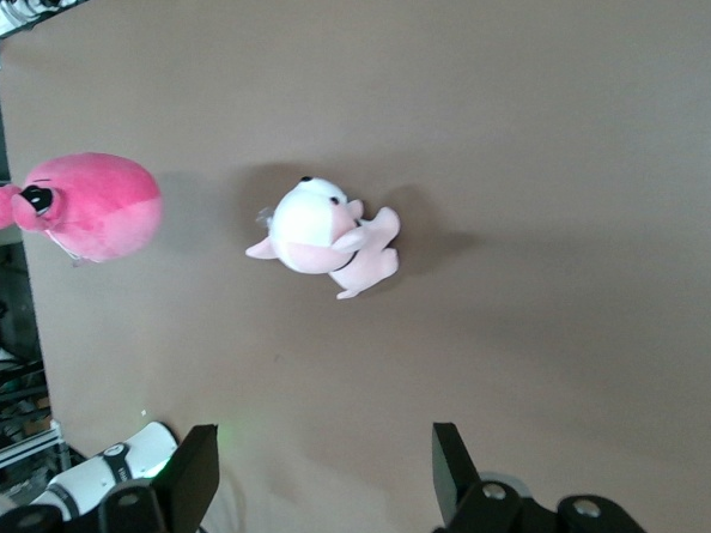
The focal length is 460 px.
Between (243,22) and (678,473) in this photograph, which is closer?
(678,473)

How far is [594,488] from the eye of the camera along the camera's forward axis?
53.9 centimetres

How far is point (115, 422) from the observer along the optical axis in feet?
4.073

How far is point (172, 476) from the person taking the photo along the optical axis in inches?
4.72

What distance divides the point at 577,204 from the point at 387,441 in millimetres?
438

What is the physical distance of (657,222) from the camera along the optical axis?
0.459m

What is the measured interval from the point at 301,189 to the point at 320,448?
0.476m

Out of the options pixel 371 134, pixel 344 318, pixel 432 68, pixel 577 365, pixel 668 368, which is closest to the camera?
pixel 668 368

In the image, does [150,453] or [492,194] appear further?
[150,453]

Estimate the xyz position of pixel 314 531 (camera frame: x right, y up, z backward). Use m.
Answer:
(-0.076, -0.486, -0.841)

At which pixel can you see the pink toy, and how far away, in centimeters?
[95,207], 62.7 centimeters

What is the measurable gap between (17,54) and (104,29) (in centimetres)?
45.3

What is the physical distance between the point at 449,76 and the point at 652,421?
17.72 inches

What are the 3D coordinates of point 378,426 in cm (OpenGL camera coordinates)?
(3.6, -24.7, -71.0)

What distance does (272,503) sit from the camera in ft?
2.948

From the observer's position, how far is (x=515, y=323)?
56.1 centimetres

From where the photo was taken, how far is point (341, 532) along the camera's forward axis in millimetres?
799

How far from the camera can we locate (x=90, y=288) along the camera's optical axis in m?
1.193
